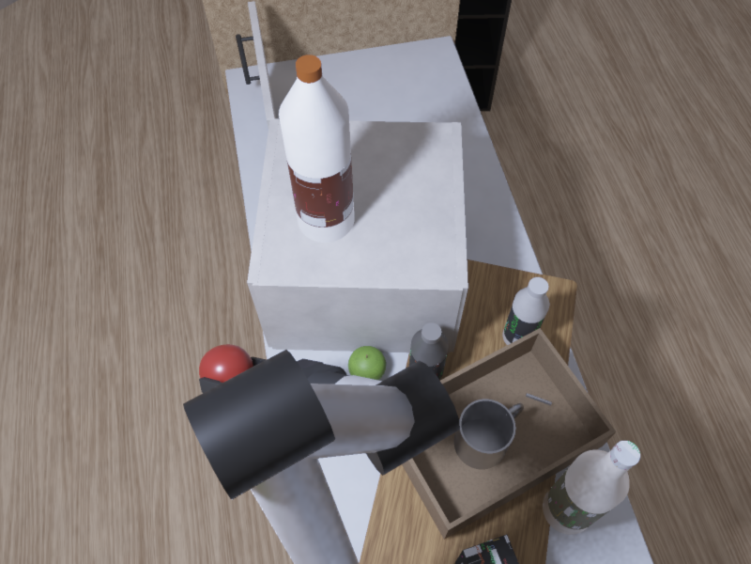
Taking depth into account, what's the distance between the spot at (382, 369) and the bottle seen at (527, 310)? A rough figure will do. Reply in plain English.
25 cm or so.

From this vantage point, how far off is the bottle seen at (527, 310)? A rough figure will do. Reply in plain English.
About 110 cm from the camera.

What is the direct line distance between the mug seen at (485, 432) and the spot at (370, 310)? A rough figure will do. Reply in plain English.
They're about 28 cm apart.

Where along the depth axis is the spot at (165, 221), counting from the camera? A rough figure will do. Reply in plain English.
210 cm or so.

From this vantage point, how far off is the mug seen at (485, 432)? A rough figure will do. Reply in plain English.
113 cm.

